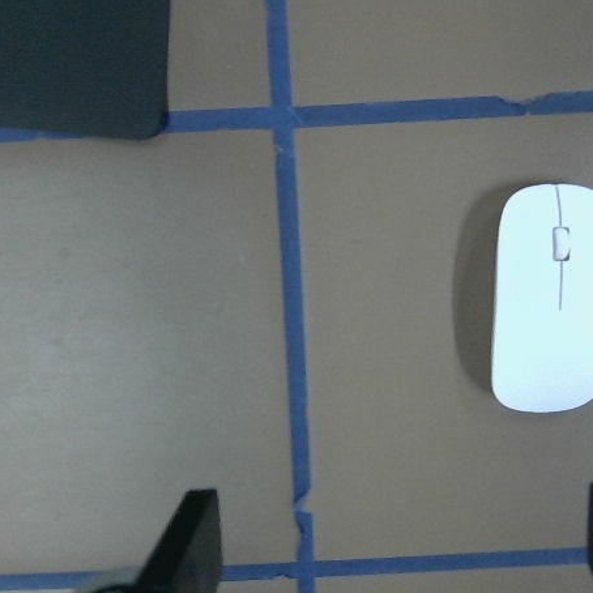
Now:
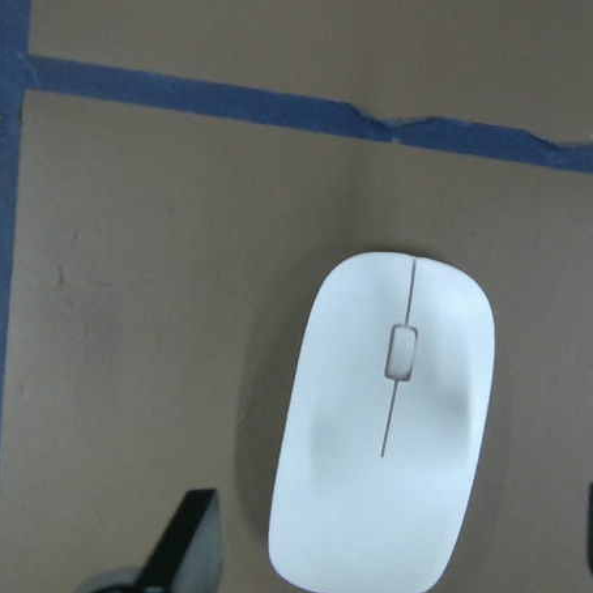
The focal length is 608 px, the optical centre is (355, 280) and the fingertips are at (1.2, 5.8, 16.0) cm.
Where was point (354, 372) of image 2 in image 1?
[534, 262]
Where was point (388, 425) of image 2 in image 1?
[561, 289]
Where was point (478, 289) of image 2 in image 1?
out of view
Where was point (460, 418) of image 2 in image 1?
out of view
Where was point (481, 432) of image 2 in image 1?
out of view
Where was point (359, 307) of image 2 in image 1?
[529, 221]
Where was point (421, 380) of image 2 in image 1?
[576, 259]
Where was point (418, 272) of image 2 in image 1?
[560, 193]
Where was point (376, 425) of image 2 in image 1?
[553, 291]
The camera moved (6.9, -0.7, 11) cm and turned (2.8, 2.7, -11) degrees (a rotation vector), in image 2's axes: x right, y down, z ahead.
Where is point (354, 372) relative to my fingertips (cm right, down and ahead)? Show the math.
Same point in image 1: (534, 262)
Lens distortion: small
Without the rotation = (534, 262) rotated by (-2.8, -2.7, 11) degrees = (501, 323)
Parallax in x = 501 - 354 = 147 px
Pixels from centre = 501 - 355 = 146 px
Depth = (focal length * move right - pixels from centre * move ahead) / parallax = (608 * 6.9 - 146 * 11) / 147 = (4195.2 - 1606) / 147 = 2589.2 / 147 = 17.6 cm
Right of the camera = (x - centre x) * depth / focal length = (354 - 355) * 17.6 / 608 = 0.0 cm
Down from the camera = (y - centre y) * depth / focal length = (372 - 280) * 17.6 / 608 = 2.7 cm
Offset = (right, down, depth) - fingertips = (0.0, 2.7, 17.6) - (1.2, 5.8, 16.0) = (-1.2, -3.1, 1.6) cm
Would closing now pinch that exact spot? no
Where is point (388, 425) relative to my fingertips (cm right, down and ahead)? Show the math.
Same point in image 1: (561, 289)
Lens distortion: small
Without the rotation = (561, 289) rotated by (-2.8, -2.7, 11) degrees = (522, 354)
Parallax in x = 522 - 388 = 134 px
Pixels from centre = 522 - 355 = 167 px
Depth = (focal length * move right - pixels from centre * move ahead) / parallax = (608 * 6.9 - 167 * 11) / 134 = (4195.2 - 1837) / 134 = 2358.2 / 134 = 17.6 cm
Right of the camera = (x - centre x) * depth / focal length = (388 - 355) * 17.6 / 608 = 1.0 cm
Down from the camera = (y - centre y) * depth / focal length = (425 - 280) * 17.6 / 608 = 4.2 cm
Offset = (right, down, depth) - fingertips = (1.0, 4.2, 17.6) - (1.2, 5.8, 16.0) = (-0.2, -1.6, 1.6) cm
Would closing now pinch that exact spot? no
